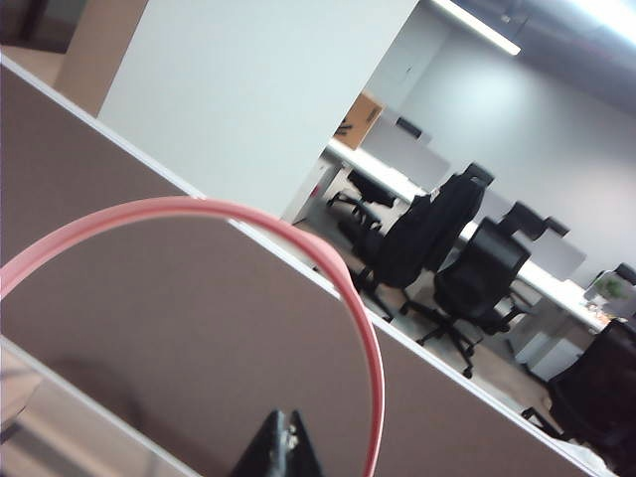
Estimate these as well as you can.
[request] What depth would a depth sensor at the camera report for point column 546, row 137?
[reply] 4.93 metres
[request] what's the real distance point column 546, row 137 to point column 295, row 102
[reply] 3.92 metres
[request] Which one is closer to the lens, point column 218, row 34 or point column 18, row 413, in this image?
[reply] Point column 18, row 413
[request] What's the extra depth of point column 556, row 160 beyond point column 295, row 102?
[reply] 2.94 metres
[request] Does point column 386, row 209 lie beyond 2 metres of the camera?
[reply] Yes
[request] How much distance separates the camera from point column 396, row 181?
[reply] 3.45 metres
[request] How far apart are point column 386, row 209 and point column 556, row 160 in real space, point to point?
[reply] 2.33 metres
